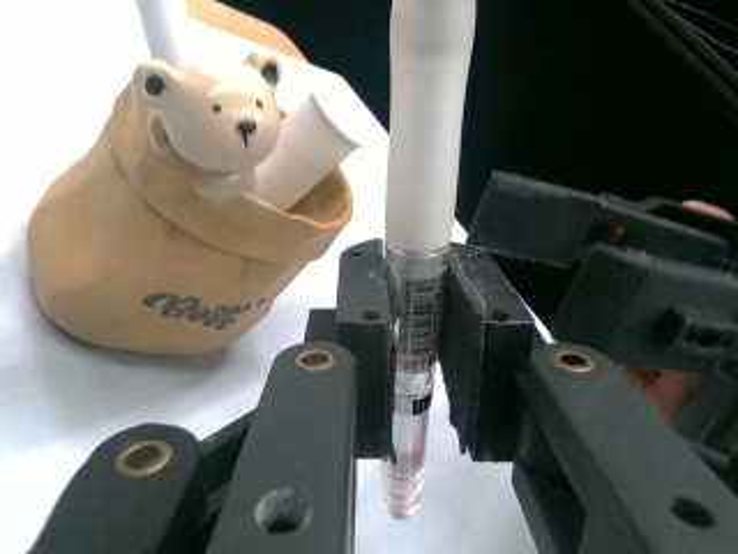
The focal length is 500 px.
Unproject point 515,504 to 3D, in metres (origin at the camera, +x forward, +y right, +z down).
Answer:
(0.267, 0.078, 0.121)

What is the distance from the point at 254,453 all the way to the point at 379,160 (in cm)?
44.1

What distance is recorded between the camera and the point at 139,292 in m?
0.14

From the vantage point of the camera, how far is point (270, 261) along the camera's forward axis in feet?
0.50

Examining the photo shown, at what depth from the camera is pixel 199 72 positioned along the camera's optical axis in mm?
112

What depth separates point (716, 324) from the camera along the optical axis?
98 millimetres

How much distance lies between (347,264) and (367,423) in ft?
0.10

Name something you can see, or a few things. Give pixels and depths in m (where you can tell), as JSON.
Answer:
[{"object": "clear barrel", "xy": [416, 328]}, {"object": "tan bag-shaped pen holder", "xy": [160, 252], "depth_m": 0.138}]

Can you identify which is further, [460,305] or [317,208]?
[317,208]

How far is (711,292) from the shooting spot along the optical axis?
9.5 centimetres

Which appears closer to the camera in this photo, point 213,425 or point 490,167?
point 213,425

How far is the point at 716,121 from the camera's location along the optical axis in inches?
37.15

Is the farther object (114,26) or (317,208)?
(114,26)

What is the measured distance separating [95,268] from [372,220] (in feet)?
0.84

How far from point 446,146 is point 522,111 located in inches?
44.25

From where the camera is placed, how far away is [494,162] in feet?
3.79

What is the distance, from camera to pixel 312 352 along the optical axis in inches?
2.90

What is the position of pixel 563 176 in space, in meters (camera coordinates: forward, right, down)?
(1.089, 0.421, -0.217)
